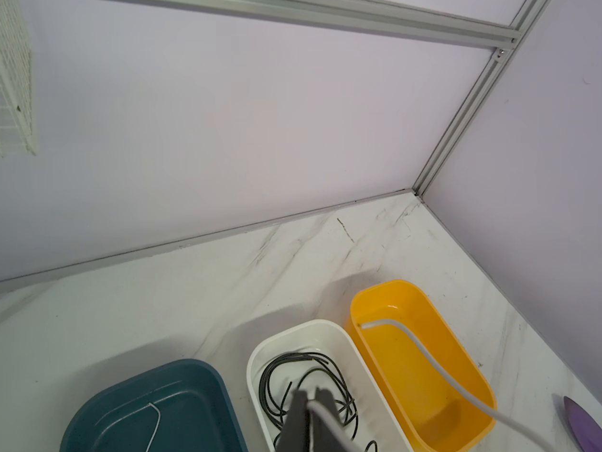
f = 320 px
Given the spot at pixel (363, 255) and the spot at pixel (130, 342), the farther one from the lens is the spot at pixel (363, 255).
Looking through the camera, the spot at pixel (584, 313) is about 65 centimetres away.
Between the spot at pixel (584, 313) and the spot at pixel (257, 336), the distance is 67 centimetres.
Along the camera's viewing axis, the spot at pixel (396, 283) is 57 centimetres out.
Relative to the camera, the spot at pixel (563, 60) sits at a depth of 59 centimetres.
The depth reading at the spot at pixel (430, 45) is 57 centimetres.
